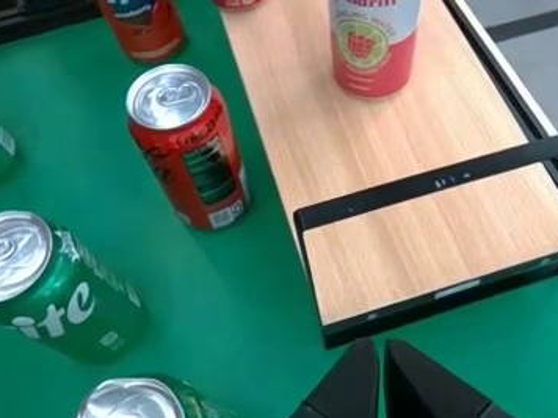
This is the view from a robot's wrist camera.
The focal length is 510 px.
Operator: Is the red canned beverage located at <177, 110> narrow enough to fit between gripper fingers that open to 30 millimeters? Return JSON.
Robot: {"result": false}
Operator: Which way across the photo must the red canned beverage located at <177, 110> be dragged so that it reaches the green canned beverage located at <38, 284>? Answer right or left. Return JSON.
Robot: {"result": "left"}
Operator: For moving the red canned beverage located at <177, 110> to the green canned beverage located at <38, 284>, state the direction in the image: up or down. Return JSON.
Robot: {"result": "down"}
